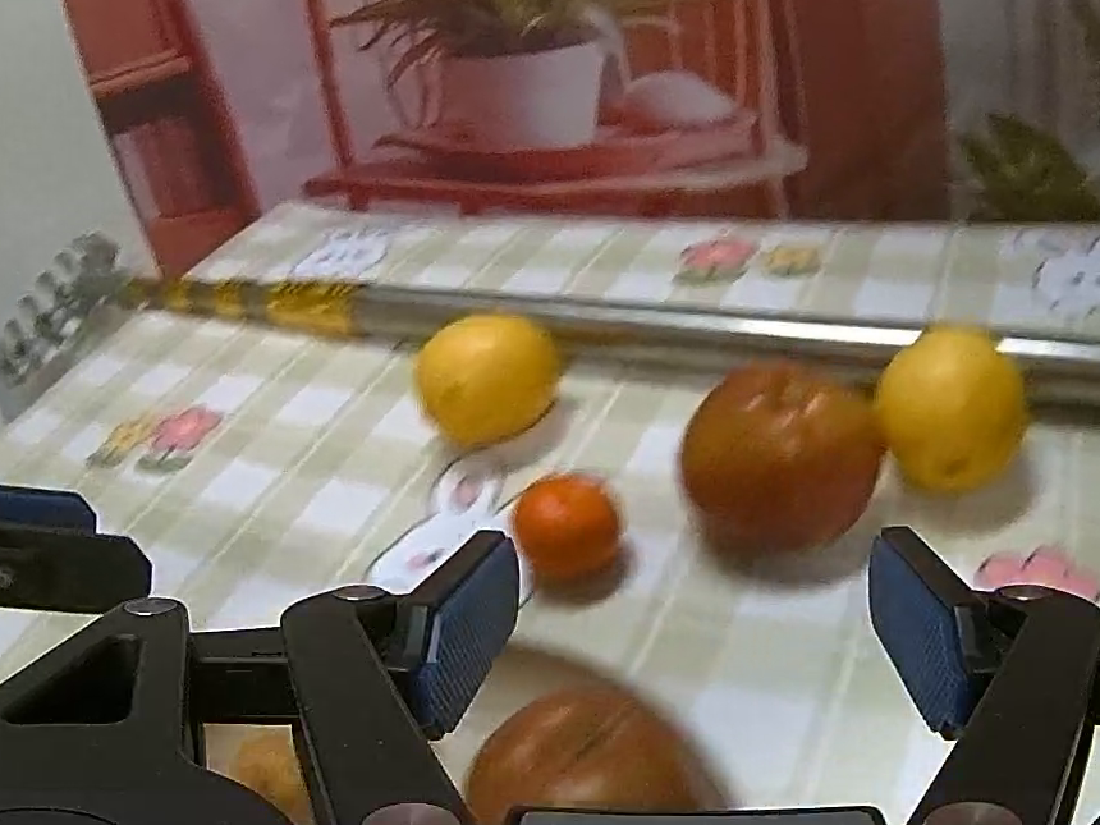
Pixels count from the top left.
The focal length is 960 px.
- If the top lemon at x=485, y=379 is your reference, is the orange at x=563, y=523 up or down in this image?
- Down
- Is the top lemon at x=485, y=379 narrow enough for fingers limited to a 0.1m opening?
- Yes
